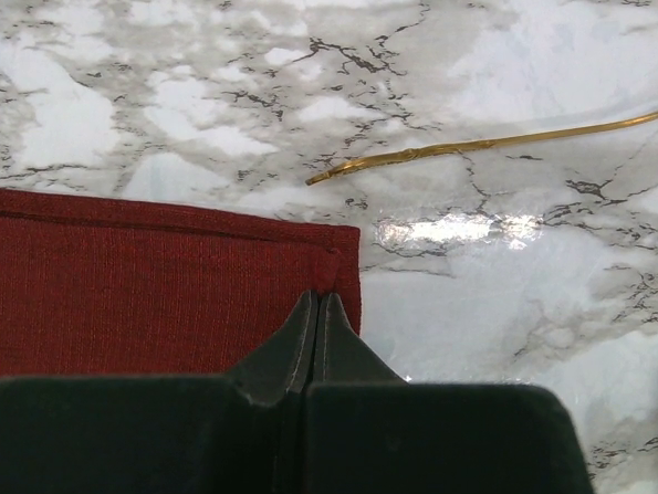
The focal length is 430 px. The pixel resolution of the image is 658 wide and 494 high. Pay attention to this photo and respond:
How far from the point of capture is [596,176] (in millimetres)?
163

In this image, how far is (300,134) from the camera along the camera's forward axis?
161mm

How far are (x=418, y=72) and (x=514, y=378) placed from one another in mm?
123

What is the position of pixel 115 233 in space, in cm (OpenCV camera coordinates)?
(-7.4, -0.5, 15.1)

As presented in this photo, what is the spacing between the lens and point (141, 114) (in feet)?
0.527

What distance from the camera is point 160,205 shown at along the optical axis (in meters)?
0.160

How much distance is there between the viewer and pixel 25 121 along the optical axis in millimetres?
160

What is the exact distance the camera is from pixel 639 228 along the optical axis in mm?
164

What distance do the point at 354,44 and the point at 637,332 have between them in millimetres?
157

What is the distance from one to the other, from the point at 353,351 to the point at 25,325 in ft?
0.412

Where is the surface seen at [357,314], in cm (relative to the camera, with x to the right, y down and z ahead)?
(1.1, 2.5, 16.3)

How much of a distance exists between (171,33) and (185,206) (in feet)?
0.207

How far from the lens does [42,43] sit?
0.159 m

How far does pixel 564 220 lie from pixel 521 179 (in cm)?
2.3

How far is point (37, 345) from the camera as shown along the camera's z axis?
6.02 inches

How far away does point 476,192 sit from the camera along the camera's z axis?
0.163 metres

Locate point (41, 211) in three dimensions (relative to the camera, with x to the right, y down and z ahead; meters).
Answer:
(-0.101, -0.012, 0.153)

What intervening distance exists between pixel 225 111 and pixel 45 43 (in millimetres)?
69
